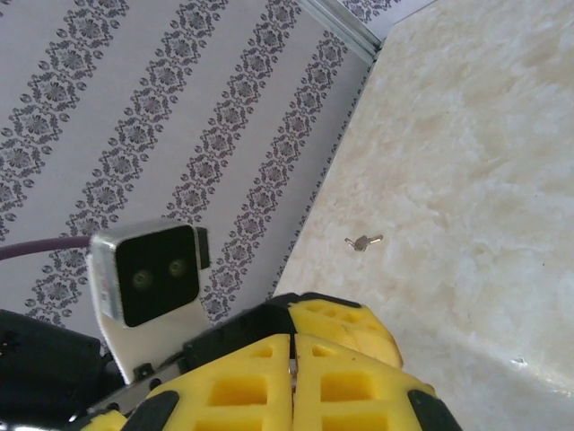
How far off is the point at (x=418, y=65) from whoever took this picture?

About 0.589 m.

Compare the depth of the point at (x=402, y=285) and the point at (x=272, y=204). Which is farther?

The point at (x=272, y=204).

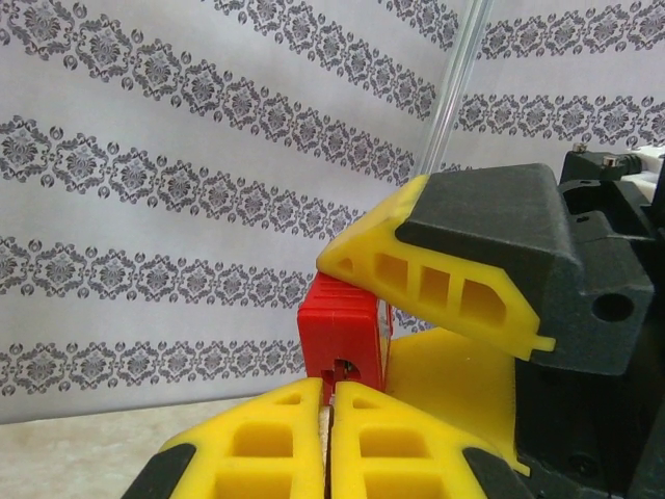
How far off is the point at (x=95, y=218) from whoever took this picture?

About 0.509 m.

Compare the depth of the point at (x=609, y=258) and the point at (x=60, y=415). Which is farther?

The point at (x=60, y=415).

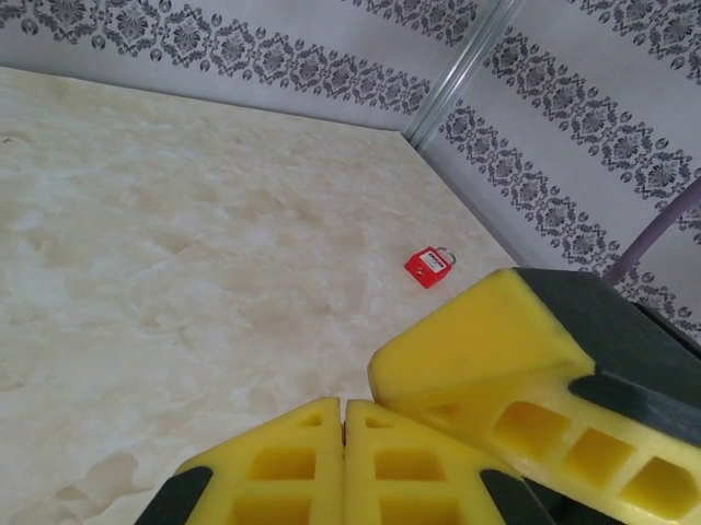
How far off is the point at (x=200, y=174) from whoever took this picture?

About 0.450 m.

Compare the depth of the point at (x=644, y=167) and the point at (x=215, y=474). Which is farther?

The point at (x=644, y=167).

